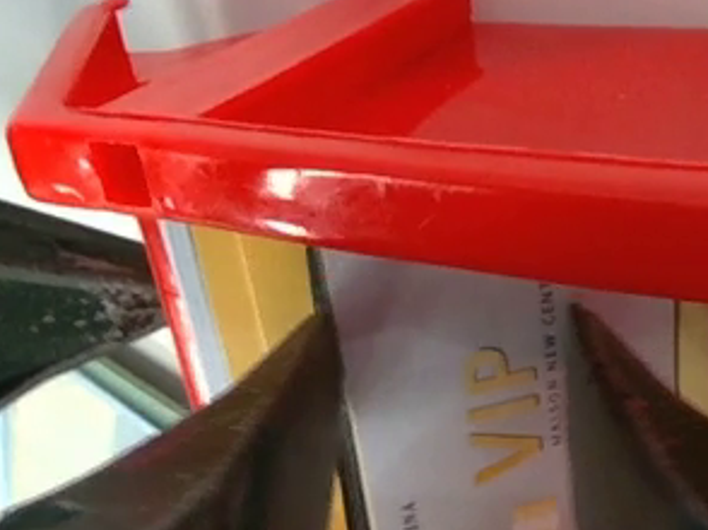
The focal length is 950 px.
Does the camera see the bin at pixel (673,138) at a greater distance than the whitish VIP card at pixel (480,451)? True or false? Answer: False.
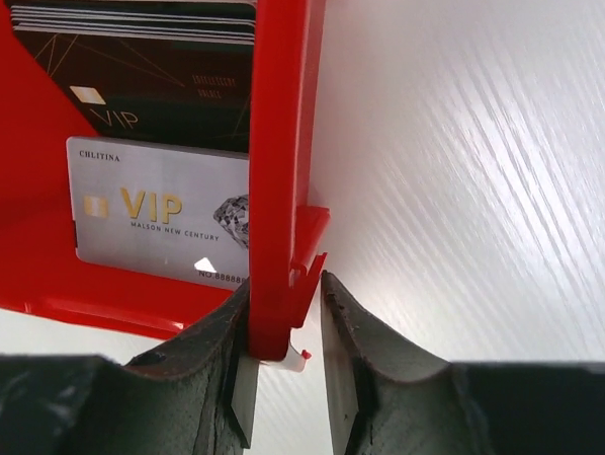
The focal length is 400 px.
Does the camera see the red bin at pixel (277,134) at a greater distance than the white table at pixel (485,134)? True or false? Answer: False.
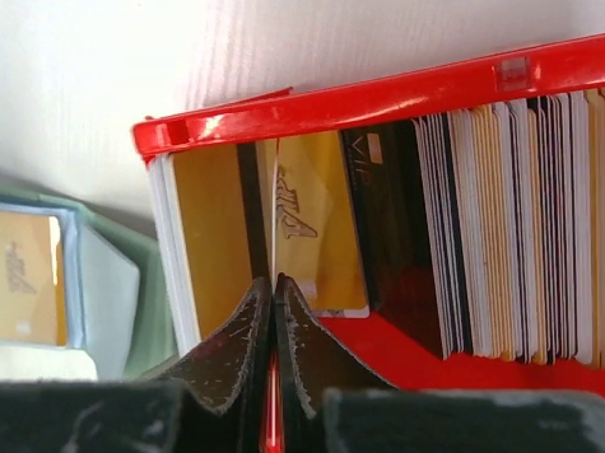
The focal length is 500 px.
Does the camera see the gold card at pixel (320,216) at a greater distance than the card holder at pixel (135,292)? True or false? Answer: False.
